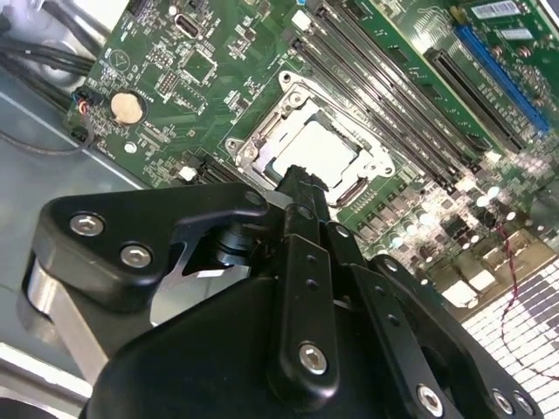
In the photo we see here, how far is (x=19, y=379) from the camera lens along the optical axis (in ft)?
0.39

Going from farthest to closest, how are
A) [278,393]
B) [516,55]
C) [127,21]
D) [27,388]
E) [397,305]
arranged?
1. [127,21]
2. [516,55]
3. [27,388]
4. [397,305]
5. [278,393]

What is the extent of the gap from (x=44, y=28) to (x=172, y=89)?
9.1 centimetres

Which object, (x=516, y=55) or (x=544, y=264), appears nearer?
(x=516, y=55)

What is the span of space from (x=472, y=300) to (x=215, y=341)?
252mm

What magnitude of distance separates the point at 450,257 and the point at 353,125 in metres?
0.14

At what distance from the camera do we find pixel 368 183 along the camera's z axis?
0.24m

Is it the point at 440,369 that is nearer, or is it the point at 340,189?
the point at 440,369

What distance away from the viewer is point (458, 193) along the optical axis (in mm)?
229

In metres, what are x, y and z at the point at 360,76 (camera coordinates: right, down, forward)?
(0.050, -0.080, 0.211)

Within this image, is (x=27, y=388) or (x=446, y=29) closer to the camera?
(x=27, y=388)

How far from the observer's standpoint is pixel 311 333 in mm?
68

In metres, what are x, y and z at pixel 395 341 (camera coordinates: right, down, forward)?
(0.026, 0.029, 0.075)

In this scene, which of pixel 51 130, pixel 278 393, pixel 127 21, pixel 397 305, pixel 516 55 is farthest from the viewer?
pixel 51 130

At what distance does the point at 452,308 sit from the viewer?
0.27 m

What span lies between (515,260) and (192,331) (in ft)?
0.87

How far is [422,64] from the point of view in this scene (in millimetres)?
183

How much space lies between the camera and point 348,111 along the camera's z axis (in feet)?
0.73

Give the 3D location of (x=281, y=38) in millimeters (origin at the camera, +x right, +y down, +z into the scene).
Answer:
(2, -100, 204)

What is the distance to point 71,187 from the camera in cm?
19.9

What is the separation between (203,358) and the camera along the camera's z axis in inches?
2.38

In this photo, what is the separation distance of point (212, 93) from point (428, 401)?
20.2 centimetres

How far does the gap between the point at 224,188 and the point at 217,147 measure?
0.442ft
